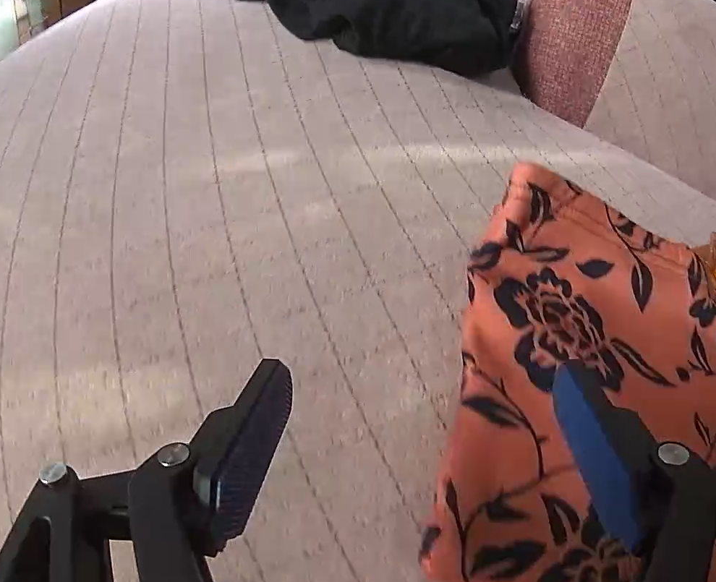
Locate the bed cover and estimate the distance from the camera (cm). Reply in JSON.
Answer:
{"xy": [131, 223], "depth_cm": 22.3}

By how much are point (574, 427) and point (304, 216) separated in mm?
188

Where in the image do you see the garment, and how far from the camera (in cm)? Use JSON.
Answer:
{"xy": [673, 389], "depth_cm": 18.8}

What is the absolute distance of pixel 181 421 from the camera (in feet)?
0.553

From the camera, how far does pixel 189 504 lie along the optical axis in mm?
72

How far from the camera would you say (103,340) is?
18.2 cm

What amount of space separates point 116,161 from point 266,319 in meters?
0.154

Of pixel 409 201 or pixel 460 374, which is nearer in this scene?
pixel 460 374

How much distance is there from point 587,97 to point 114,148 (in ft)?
1.506

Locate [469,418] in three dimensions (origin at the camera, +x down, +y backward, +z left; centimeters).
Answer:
(5.3, -17.2, -4.4)

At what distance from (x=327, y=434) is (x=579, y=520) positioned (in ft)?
0.356

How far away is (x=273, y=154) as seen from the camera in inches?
10.77

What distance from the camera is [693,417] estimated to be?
178 mm

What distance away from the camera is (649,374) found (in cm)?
19.4

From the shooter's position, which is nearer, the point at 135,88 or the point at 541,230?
the point at 541,230

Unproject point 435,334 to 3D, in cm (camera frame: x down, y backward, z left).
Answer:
(2.2, -21.5, -3.8)

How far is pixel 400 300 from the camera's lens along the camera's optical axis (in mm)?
224

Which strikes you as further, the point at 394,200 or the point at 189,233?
the point at 394,200

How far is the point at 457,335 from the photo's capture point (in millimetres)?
216
